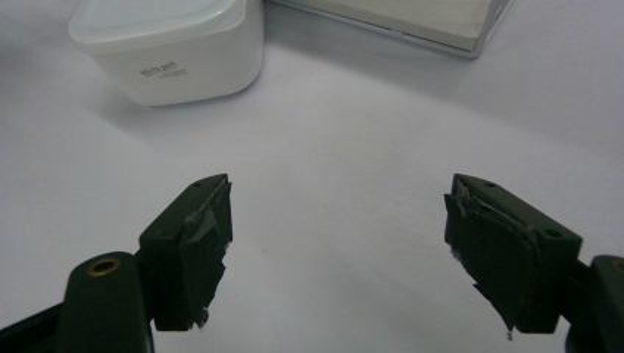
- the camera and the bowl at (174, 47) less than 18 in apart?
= Yes
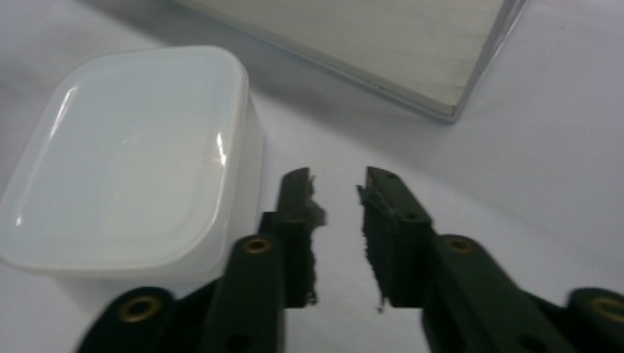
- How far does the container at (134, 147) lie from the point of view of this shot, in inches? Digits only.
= 6.0
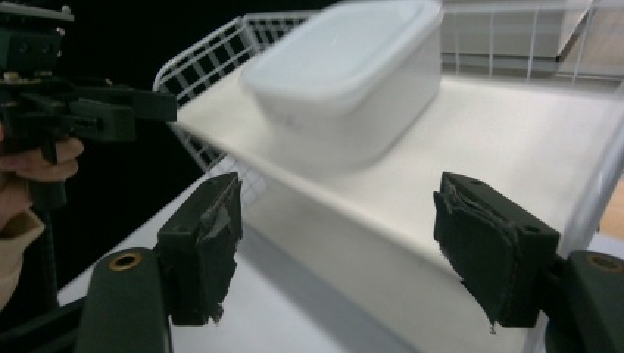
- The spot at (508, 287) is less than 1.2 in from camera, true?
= No
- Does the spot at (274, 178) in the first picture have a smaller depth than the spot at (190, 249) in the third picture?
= No
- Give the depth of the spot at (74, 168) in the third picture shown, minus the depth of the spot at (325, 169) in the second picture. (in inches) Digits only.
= 2.8
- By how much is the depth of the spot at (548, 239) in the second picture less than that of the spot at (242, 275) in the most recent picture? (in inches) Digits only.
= 10.4
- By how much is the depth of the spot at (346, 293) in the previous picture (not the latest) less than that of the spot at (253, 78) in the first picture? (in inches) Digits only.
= 2.2
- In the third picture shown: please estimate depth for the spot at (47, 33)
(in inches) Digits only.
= 9.5
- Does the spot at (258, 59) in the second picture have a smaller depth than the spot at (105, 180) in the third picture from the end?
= No
